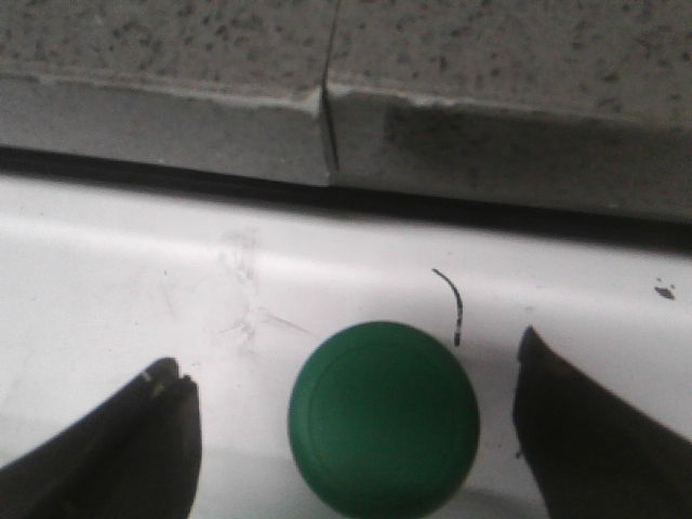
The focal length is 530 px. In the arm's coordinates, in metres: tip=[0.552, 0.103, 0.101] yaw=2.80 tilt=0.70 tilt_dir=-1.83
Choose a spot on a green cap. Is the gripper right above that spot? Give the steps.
Green cap: at (383, 421)
Going straight down, the gripper lands at: (356, 393)
Offset right in the image ~ 0.006 m
Offset up in the image ~ -0.007 m
Image right, in the arm's axes = (cos(yaw), sin(yaw)) = (cos(2.80), sin(2.80)) = (-0.942, 0.335)
Image up, in the arm's axes = (-sin(yaw), cos(yaw)) = (-0.335, -0.942)
Move = offset right * image right + offset up * image up = 0.006 * (-0.942, 0.335) + (-0.007) * (-0.335, -0.942) = (-0.003, 0.009) m
New position = tip + move = (0.552, 0.103) + (-0.003, 0.009) = (0.549, 0.112) m
Distance to move = sqrt((-0.003)**2 + 0.009**2) = 0.009 m
Lined up (within 0.02 m)? 0.009 < 0.02, so yes
